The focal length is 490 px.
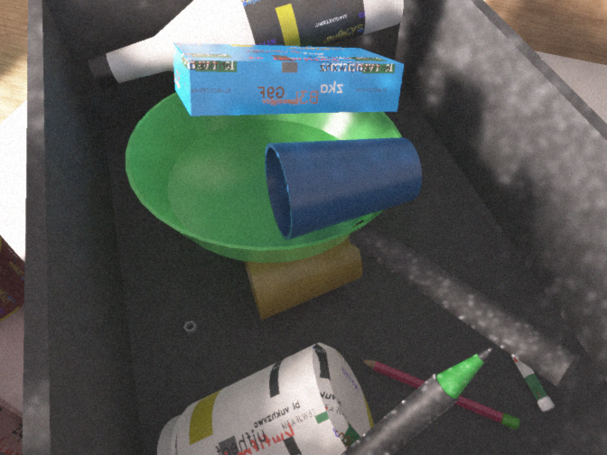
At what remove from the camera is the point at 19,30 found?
2.130 m

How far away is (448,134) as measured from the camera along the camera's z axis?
1.844 feet

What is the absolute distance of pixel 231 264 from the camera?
0.486 m

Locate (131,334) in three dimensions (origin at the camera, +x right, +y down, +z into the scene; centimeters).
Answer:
(-15.1, 9.4, 44.5)

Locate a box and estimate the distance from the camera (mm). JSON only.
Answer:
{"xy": [284, 79], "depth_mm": 384}

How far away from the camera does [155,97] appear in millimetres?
589

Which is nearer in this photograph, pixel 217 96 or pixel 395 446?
pixel 395 446

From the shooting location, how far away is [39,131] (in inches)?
14.09

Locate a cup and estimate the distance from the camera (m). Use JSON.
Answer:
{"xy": [302, 278], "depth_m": 0.411}

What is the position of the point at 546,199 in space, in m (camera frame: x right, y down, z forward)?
(0.213, -0.024, 0.425)

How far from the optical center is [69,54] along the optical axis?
51.7 cm

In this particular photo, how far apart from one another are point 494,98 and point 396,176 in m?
0.181

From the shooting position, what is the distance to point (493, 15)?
44.1 centimetres

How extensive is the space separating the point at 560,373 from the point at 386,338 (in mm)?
183

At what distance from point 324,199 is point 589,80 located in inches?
20.64

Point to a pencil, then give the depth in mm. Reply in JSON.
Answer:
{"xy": [462, 403], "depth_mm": 394}

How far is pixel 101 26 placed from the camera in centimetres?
50.7

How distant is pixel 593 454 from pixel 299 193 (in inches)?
12.09

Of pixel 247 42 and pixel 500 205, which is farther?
pixel 500 205

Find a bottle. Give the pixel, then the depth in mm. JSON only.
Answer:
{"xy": [247, 31], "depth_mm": 457}

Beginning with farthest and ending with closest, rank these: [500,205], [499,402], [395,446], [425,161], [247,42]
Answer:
[425,161] → [500,205] → [247,42] → [499,402] → [395,446]
